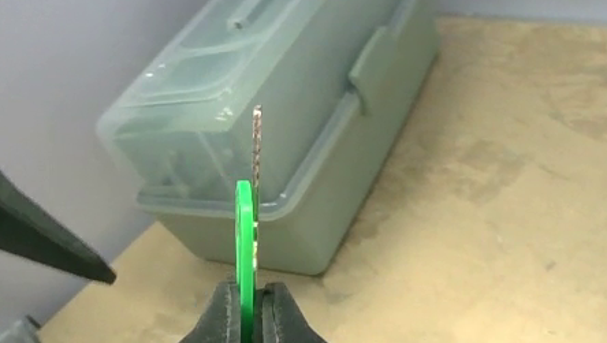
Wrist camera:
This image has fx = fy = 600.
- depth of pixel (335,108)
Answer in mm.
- about 595 millimeters
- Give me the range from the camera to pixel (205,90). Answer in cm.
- about 52.4 centimeters
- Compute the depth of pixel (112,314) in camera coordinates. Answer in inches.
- about 27.4 inches
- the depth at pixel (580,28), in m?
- about 0.737 meters
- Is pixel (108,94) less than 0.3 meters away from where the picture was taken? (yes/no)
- no
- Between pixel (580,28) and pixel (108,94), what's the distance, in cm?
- about 58.9 centimeters
